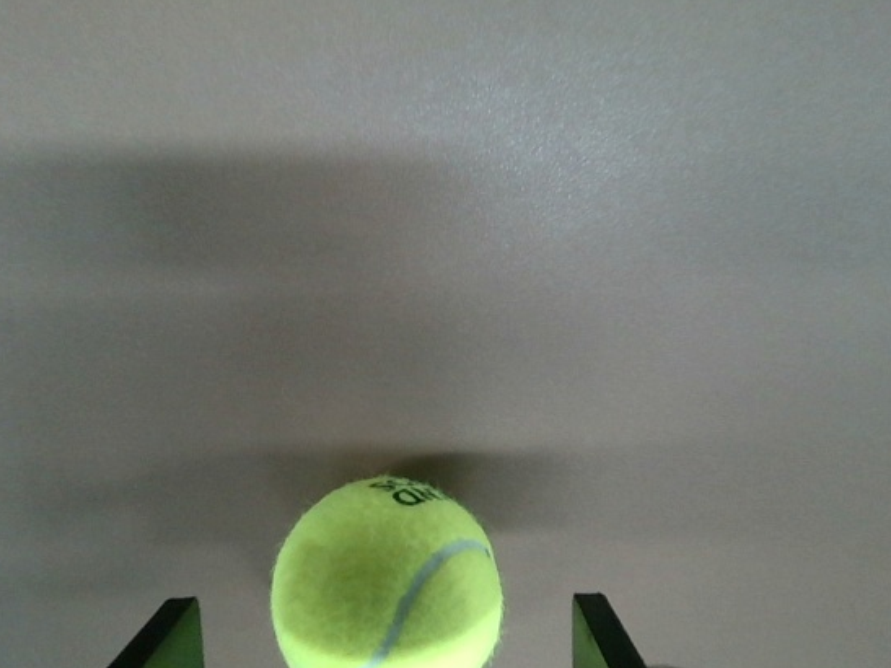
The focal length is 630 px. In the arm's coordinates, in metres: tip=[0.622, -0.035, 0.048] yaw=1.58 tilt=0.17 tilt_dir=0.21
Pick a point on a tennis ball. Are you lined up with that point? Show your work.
Tennis ball: at (386, 606)
Going straight down, the gripper lands at: (388, 603)
Gap right in the image: about 0.000 m
Gap up in the image: about -0.001 m
Image right, in the arm's axes = (cos(yaw), sin(yaw)) = (cos(1.58), sin(1.58)) = (-0.009, 1.000)
Image up, in the arm's axes = (-sin(yaw), cos(yaw)) = (-1.000, -0.009)
Move = gap right * image right + gap up * image up = 0.000 * (-0.009, 1.000) + (-0.001) * (-1.000, -0.009) = (0.001, 0.000) m
Goal = tip + move = (0.622, -0.035) + (0.001, 0.000) = (0.623, -0.035) m
Length of the move = sqrt(0.001^2 + 0.000^2) = 0.001 m
Lined up (within 0.02 m)? 0.001 < 0.02, so yes
